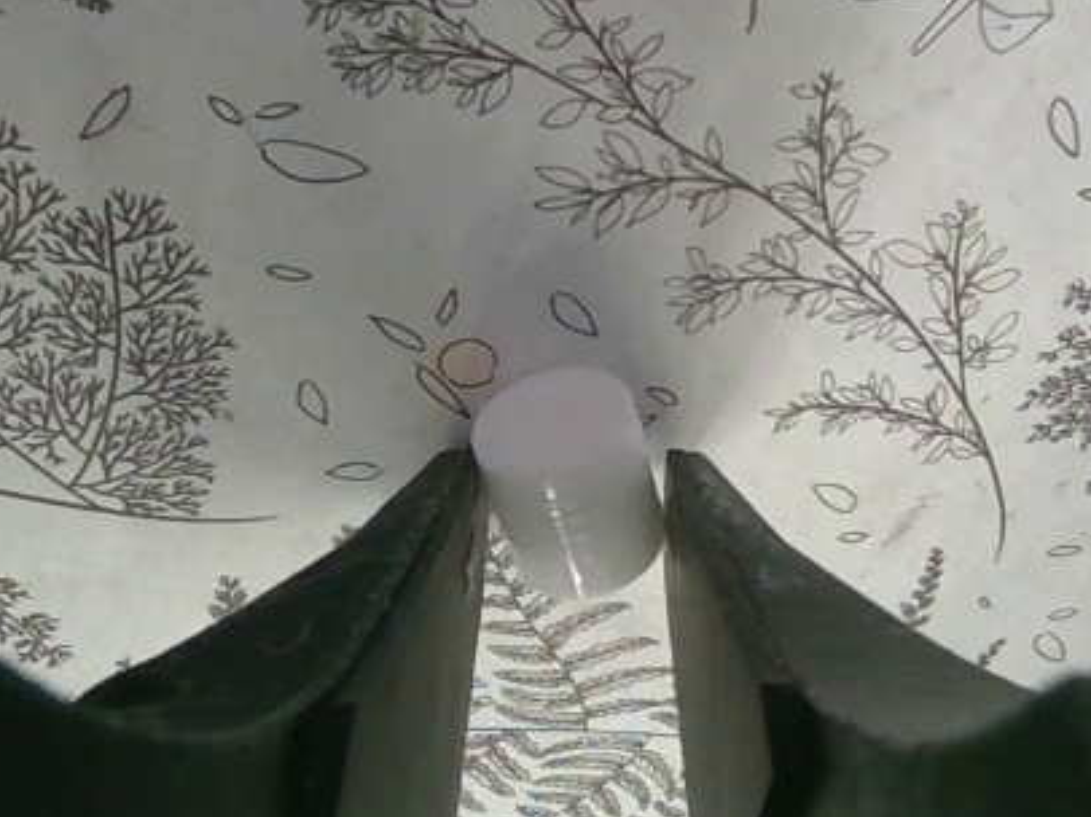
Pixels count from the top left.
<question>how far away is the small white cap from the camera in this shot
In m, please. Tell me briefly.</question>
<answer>Roughly 0.138 meters from the viewpoint.</answer>
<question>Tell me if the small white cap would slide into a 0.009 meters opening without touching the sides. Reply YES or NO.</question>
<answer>NO</answer>
